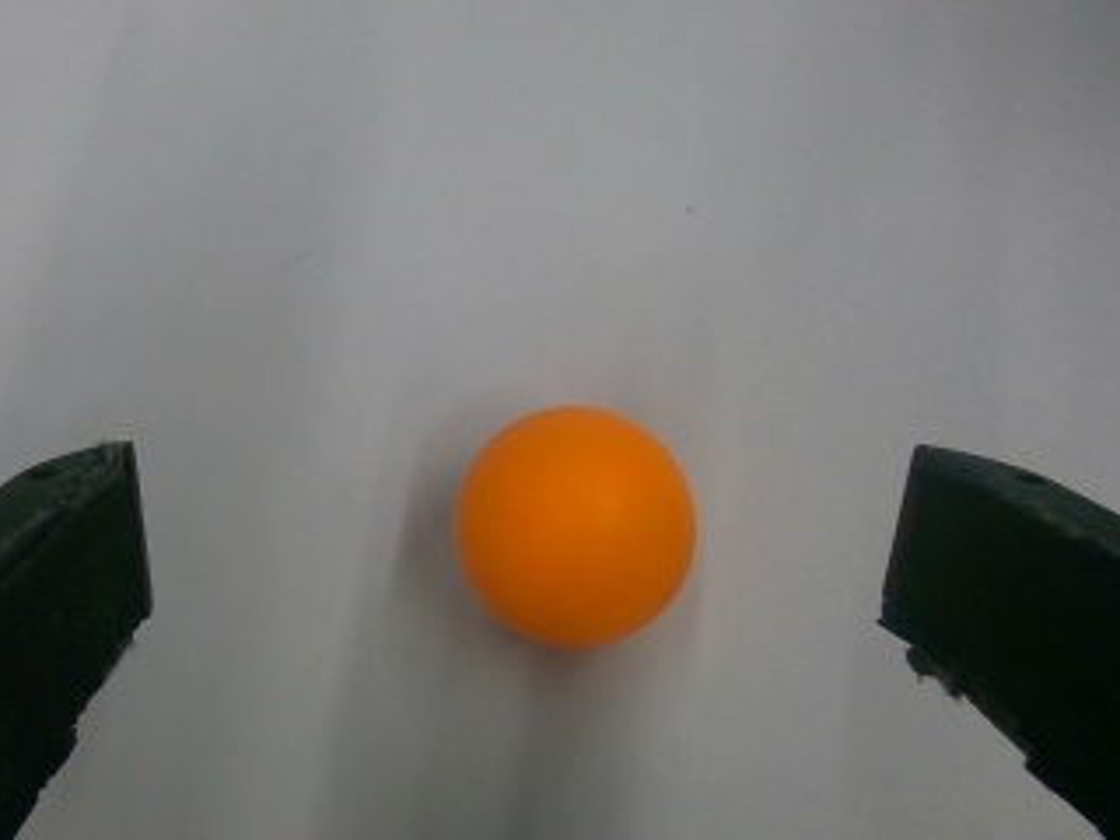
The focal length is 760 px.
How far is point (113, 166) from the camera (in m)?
0.177
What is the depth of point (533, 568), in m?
0.116
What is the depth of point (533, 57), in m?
0.178
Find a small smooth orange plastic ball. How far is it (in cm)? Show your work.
Location: (575, 526)
Opposite edges: (491, 444), (657, 610)
Size in pixels = √((657 - 491)² + (610 - 444)²) = 235 px
True size ≈ 3.7 cm
Distance = focal length × true size / size in pixels = 760 × 3.7 / 235 = 12.0 cm
